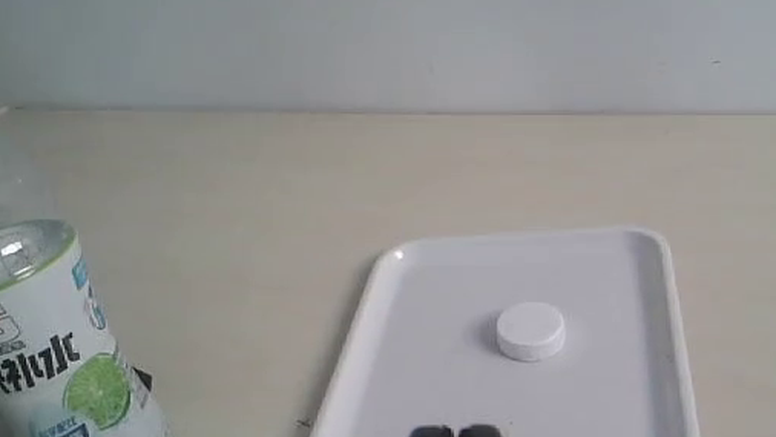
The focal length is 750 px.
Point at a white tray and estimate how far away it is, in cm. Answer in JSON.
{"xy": [595, 417], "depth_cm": 39.1}
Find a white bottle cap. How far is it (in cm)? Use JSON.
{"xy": [531, 331], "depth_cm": 43.3}
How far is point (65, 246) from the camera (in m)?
0.331
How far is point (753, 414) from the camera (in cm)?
38.1
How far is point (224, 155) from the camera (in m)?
0.728
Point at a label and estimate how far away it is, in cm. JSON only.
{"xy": [40, 348], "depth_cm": 33.8}
